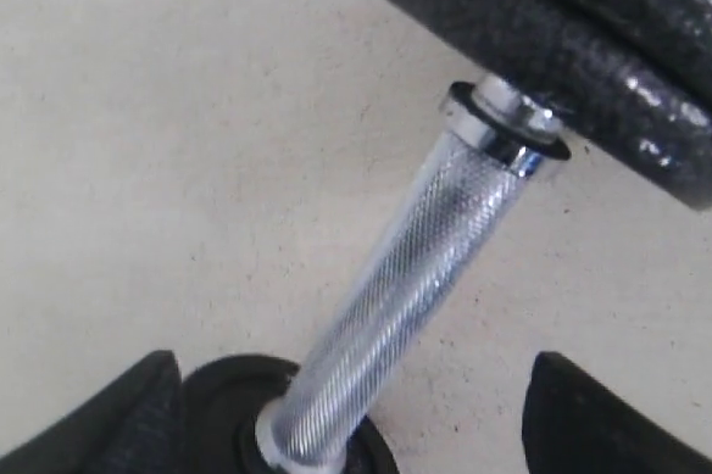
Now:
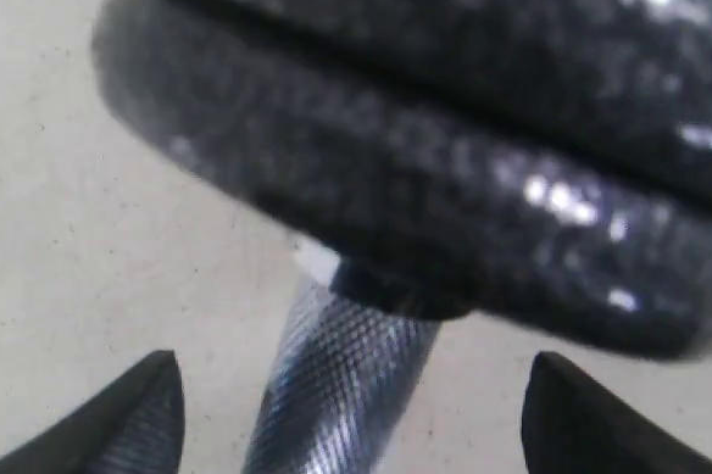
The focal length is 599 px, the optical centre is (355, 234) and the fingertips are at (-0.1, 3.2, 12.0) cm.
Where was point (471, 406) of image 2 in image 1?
[512, 284]
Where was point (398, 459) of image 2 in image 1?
[447, 317]
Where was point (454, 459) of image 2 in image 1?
[489, 323]
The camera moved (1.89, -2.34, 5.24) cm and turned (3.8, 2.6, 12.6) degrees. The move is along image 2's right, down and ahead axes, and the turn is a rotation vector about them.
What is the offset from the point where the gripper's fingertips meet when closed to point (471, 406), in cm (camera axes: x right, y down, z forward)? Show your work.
In image 1: (512, 284)
Lens distortion: small
Corrected for the turn = (512, 284) rotated by (-3.8, -2.6, -12.6) degrees = (496, 291)
Disparity in y = 291 - 406 = -115 px
Pixels from centre = 291 - 234 = 57 px
Depth = (focal length · move down - pixels from centre · move ahead) / disparity = (599 · (-2.34) - 57 · 5.24) / (-115) = (-1401.66 - 298.68) / (-115) = -1700.34 / (-115) = 14.8 cm
Right of the camera = (x - centre x) · depth / focal length = (471 - 355) · 14.8 / 599 = 2.9 cm
Down from the camera = (y - centre y) · depth / focal length = (406 - 234) · 14.8 / 599 = 4.2 cm
From the fingertips = (right, down, depth) - fingertips = (2.9, 4.2, 14.8) - (-0.1, 3.2, 12.0) = (3.0, 1.0, 2.8) cm
Between the fingers? no
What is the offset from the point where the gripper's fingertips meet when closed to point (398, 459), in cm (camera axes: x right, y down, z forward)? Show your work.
In image 1: (447, 317)
Lens distortion: small
Corrected for the turn = (447, 317) rotated by (-3.8, -2.6, -12.6) degrees = (441, 338)
Disparity in y = 338 - 459 = -121 px
Pixels from centre = 338 - 234 = 104 px
Depth = (focal length · move down - pixels from centre · move ahead) / disparity = (599 · (-2.34) - 104 · 5.24) / (-121) = (-1401.66 - 544.96) / (-121) = -1946.62 / (-121) = 16.1 cm
Right of the camera = (x - centre x) · depth / focal length = (398 - 355) · 16.1 / 599 = 1.2 cm
Down from the camera = (y - centre y) · depth / focal length = (459 - 234) · 16.1 / 599 = 6.0 cm
From the fingertips = (right, down, depth) - fingertips = (1.2, 6.0, 16.1) - (-0.1, 3.2, 12.0) = (1.3, 2.8, 4.1) cm
Between the fingers? no
